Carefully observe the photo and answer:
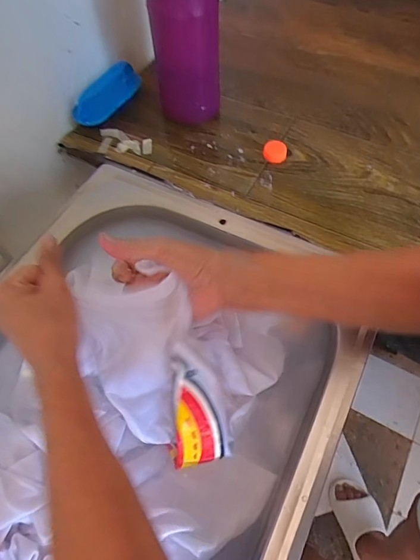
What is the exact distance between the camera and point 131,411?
1.181 feet

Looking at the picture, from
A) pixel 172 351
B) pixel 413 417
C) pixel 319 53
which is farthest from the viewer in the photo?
pixel 413 417

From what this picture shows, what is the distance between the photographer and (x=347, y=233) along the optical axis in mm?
461

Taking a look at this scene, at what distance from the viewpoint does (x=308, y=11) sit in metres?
0.717

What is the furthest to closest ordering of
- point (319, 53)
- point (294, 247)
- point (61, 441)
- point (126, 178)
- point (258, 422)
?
point (319, 53), point (126, 178), point (294, 247), point (258, 422), point (61, 441)

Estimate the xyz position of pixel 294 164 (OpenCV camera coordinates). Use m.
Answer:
(0.115, -0.158, 0.515)

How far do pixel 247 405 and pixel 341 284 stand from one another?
0.157 meters

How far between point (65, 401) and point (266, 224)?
0.988 ft

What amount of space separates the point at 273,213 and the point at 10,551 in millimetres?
426

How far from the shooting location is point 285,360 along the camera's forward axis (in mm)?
417

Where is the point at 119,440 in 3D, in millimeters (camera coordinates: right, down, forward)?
(-90, 160, 377)

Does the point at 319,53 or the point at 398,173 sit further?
the point at 319,53

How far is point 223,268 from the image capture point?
1.127 ft

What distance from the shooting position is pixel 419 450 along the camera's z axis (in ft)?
3.553

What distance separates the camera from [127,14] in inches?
22.27

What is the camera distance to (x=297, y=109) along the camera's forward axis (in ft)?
1.878

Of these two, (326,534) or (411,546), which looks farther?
(326,534)

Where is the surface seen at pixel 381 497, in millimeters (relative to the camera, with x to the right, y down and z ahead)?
(473, 603, 1045)

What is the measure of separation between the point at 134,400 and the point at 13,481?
0.127 metres

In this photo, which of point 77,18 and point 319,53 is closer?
point 77,18

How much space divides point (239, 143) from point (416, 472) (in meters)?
1.049

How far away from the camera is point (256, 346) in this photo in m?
0.422

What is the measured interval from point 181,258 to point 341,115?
1.266ft
